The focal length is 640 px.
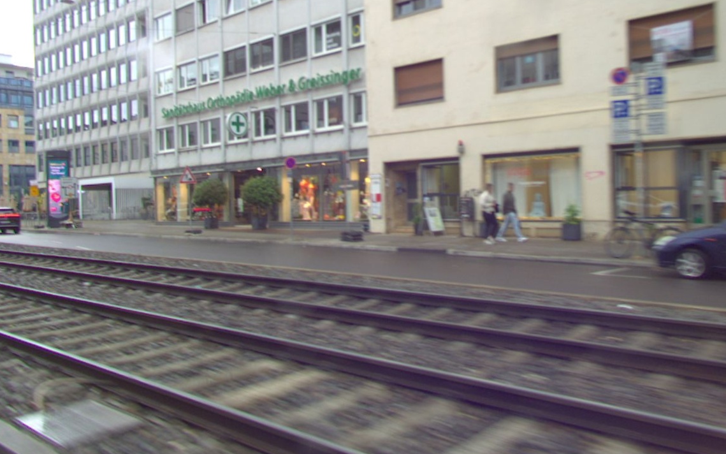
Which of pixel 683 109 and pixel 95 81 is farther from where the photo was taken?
pixel 95 81

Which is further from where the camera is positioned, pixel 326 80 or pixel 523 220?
pixel 326 80

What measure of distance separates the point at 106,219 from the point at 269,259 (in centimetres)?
3950

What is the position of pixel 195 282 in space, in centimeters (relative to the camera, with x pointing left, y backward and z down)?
(326, -1264, 105)

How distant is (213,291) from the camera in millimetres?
11598

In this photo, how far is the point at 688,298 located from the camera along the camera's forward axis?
931 centimetres

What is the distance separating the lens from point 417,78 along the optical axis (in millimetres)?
22817

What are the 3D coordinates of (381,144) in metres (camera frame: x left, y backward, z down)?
(-0.71, -24.00, -3.04)

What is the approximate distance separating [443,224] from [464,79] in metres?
4.98

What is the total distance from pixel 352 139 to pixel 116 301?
17882mm

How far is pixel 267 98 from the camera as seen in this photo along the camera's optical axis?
3101cm

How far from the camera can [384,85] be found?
77.9 feet

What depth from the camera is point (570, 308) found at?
8.24 m

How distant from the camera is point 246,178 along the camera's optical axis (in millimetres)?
34066

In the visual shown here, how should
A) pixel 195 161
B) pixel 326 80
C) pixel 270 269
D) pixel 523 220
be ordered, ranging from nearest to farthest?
pixel 270 269 → pixel 523 220 → pixel 326 80 → pixel 195 161

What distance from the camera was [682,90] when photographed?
16555 mm

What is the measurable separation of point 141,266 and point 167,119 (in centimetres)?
2302

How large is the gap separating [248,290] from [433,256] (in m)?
7.71

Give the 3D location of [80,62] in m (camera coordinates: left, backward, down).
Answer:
(27.31, -62.33, -15.48)

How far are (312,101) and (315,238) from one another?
7.34 metres

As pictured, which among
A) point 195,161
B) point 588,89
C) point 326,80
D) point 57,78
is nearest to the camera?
point 588,89

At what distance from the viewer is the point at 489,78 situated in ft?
67.7

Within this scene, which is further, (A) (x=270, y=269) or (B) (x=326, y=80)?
(B) (x=326, y=80)
